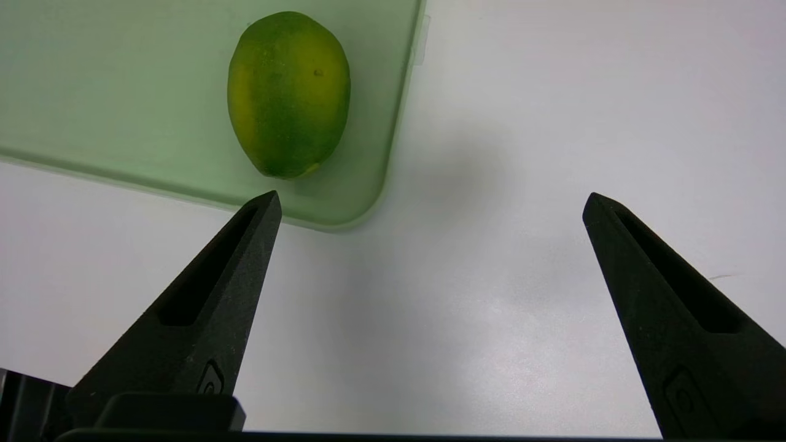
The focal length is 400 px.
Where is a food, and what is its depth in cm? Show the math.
Location: (288, 92)
Edges: (227, 89), (349, 101)
Size in the image = √((349 - 227)² + (101 - 89)²) = 123 px
Real size ≈ 5.9 cm
Depth = focal length · real size / size in the image = 400 · 5.9 / 123 = 19.2 cm
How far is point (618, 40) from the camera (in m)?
0.231
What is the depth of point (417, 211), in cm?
24.4
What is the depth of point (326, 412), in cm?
25.2
